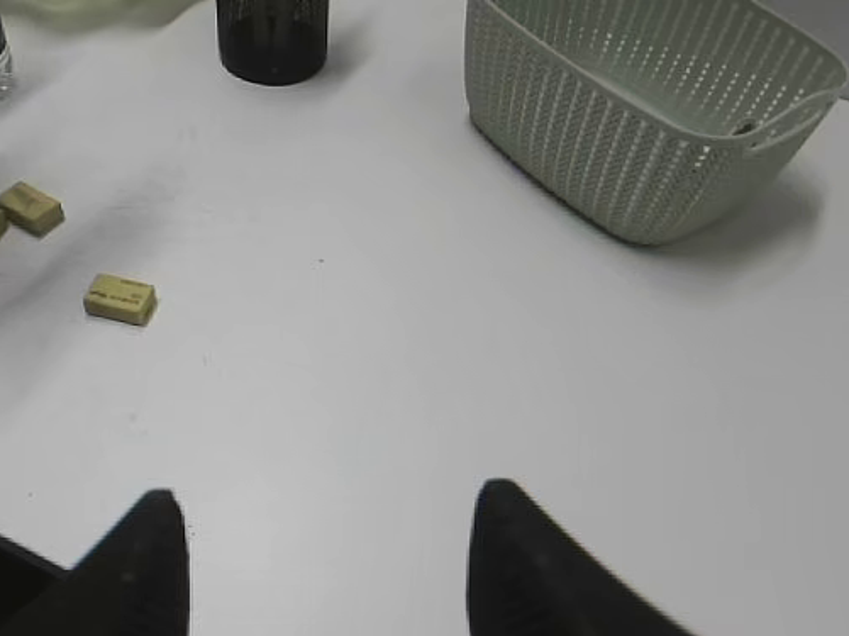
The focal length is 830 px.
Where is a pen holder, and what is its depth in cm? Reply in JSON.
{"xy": [273, 38], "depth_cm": 56.0}
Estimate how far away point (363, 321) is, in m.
0.452
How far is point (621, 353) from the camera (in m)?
0.448
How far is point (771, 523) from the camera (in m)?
0.388
